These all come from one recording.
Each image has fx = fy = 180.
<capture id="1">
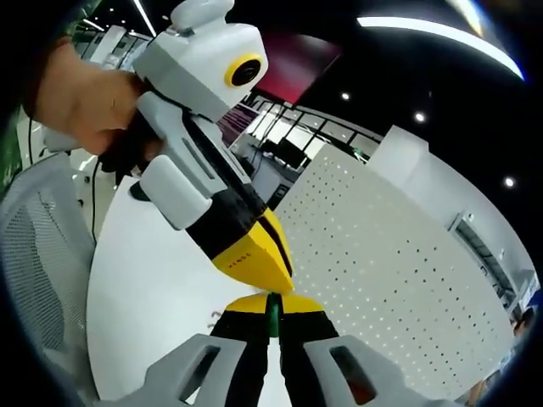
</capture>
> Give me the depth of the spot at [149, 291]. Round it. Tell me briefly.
Estimated at 23 cm.
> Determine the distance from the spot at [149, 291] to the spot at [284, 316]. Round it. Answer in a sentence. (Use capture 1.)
It comes to 27 cm.
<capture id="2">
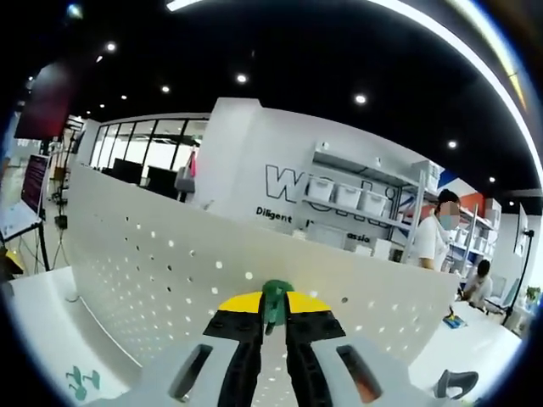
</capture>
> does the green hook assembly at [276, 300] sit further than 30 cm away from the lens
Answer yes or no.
No.
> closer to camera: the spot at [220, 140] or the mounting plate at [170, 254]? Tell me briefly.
The mounting plate at [170, 254], I think.
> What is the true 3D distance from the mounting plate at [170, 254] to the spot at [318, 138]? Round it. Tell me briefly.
About 272 cm, straight-line.
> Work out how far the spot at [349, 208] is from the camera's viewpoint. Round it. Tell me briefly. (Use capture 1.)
Depth: 36 cm.
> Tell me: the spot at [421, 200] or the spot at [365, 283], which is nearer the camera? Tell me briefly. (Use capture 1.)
the spot at [365, 283]
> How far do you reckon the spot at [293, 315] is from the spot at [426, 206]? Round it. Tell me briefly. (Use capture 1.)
~285 cm
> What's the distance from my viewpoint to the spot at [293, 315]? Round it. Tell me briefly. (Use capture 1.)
About 8 cm.
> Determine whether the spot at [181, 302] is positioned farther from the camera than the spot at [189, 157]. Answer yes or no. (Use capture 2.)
No.
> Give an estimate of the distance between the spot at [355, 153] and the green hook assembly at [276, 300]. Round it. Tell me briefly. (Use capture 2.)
~276 cm
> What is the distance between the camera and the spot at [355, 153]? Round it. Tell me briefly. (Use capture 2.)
About 243 cm from the camera.
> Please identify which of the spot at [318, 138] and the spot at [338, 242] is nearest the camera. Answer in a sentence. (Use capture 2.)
That's the spot at [338, 242].
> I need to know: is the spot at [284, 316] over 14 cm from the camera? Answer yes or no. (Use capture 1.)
No.
